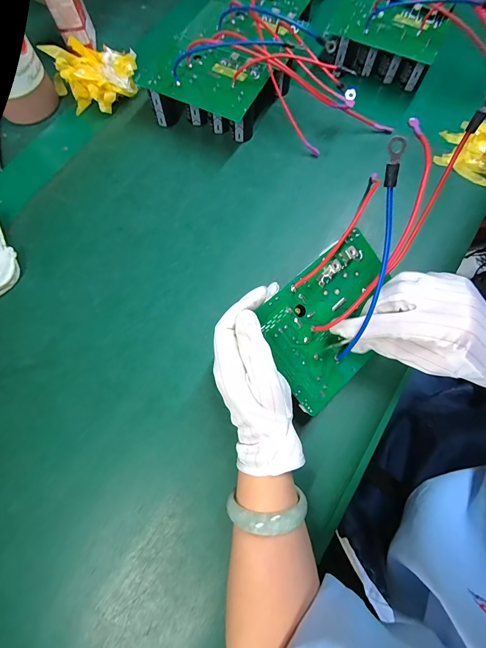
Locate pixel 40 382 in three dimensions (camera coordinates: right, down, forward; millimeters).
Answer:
(-224, 65, 336)

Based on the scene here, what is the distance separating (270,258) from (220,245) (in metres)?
0.065

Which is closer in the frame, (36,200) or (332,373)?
(332,373)

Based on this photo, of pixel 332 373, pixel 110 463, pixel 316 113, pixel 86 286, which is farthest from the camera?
pixel 316 113

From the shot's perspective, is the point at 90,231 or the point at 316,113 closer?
the point at 90,231

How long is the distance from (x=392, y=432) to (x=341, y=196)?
13.16 inches

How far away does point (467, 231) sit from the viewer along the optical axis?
0.388 metres

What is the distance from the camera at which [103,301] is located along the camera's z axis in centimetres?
36.9

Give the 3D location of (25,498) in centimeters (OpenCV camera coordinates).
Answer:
(-21.8, 17.4, 30.4)

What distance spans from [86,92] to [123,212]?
0.655ft

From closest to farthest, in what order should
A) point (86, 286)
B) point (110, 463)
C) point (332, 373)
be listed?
1. point (332, 373)
2. point (110, 463)
3. point (86, 286)

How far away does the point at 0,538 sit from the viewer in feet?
0.958

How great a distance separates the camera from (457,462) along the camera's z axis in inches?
14.07

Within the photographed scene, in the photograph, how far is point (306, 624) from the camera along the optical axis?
0.679ft

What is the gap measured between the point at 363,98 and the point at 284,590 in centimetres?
60.4

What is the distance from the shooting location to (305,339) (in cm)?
28.2

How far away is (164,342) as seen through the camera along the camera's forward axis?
0.354m

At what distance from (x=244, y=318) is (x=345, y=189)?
0.293m

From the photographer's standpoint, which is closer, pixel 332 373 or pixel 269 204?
pixel 332 373

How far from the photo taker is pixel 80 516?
30.0 cm

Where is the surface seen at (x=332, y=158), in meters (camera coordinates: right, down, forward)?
(0.127, -0.236, 0.432)

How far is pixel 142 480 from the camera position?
1.028 ft

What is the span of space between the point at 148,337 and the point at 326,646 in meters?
0.296
